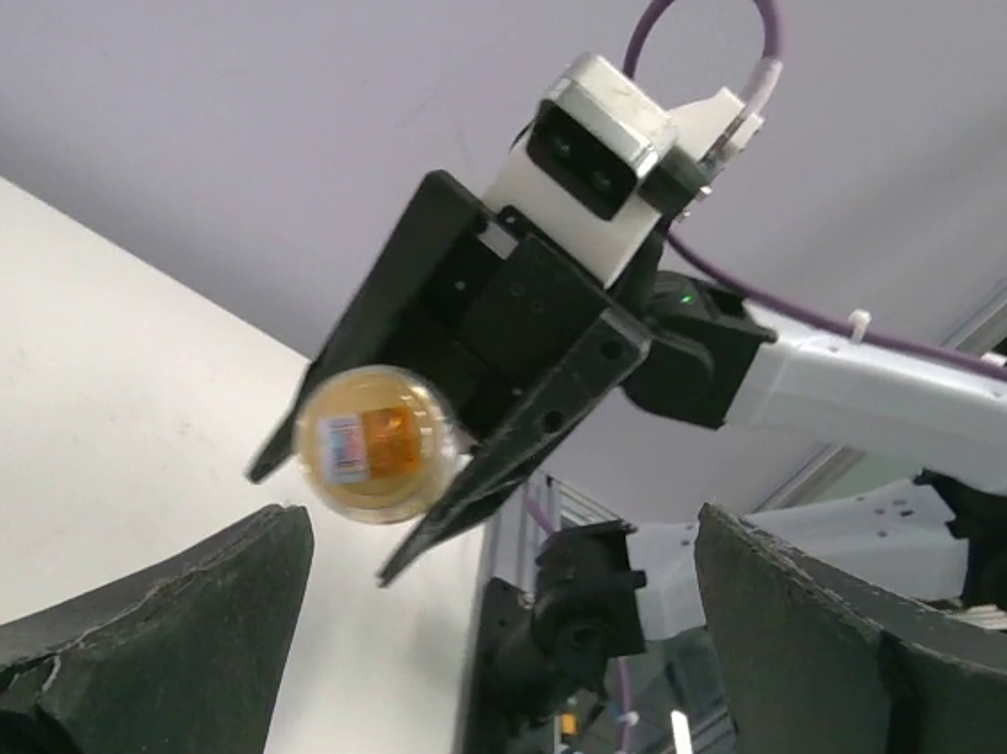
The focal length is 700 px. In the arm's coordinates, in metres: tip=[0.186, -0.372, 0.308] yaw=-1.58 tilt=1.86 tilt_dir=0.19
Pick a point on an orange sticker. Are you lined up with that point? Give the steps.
Orange sticker: pixel (392, 435)
Spot straight below the gripper: below the image
Error right in the image ≈ -0.022 m
Error up in the image ≈ 0.041 m
Image right, in the arm's axes = (cos(yaw), sin(yaw)) = (cos(-1.58), sin(-1.58)) = (-0.009, -1.000)
Image up, in the arm's axes = (-sin(yaw), cos(yaw)) = (1.000, -0.009)
Move = error right · image right + error up · image up = -0.022 · (-0.009, -1.000) + 0.041 · (1.000, -0.009) = (0.041, 0.022) m
Goal = tip + move = (0.186, -0.372) + (0.041, 0.022) = (0.227, -0.350) m
Distance to move = √(0.041² + 0.022²) = 0.047 m
Lined up (within 0.02 m)? 0.047 ≥ 0.02, so no
